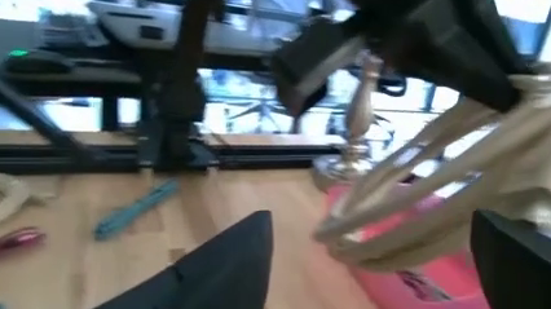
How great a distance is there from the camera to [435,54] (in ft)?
0.65

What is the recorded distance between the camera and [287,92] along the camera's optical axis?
0.19 m

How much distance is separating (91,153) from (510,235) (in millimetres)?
718

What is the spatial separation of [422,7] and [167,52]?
0.99 metres

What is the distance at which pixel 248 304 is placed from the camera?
0.09 metres

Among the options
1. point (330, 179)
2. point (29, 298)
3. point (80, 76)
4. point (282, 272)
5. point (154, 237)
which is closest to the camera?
point (29, 298)

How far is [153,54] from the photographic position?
109.9 cm

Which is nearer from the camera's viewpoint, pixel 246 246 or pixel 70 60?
pixel 246 246

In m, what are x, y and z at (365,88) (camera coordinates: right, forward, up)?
(0.157, 0.712, 0.114)

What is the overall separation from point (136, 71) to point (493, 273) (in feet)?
3.67

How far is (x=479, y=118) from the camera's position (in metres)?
0.21

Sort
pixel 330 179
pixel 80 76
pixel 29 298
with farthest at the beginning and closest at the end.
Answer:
pixel 80 76 > pixel 330 179 > pixel 29 298

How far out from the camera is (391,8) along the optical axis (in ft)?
0.64

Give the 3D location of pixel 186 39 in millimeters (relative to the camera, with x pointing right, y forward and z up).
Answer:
(-118, 597, 158)

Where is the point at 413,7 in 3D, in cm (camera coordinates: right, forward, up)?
(6.6, 19.1, 7.0)

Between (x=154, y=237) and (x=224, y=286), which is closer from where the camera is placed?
(x=224, y=286)

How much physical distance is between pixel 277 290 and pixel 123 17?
1.08 metres

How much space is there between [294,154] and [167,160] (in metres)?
0.25

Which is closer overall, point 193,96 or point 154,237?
point 154,237

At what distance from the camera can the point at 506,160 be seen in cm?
16.9

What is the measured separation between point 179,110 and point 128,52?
1.606 feet

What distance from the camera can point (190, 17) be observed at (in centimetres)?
56.2

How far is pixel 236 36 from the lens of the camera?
1277mm
